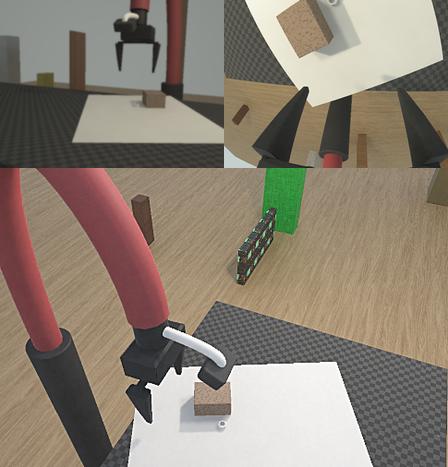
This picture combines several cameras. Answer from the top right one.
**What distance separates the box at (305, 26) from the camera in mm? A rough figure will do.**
152

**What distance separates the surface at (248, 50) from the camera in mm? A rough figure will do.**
227

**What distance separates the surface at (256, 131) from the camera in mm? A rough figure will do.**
1871

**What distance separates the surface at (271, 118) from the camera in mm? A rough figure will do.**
1531

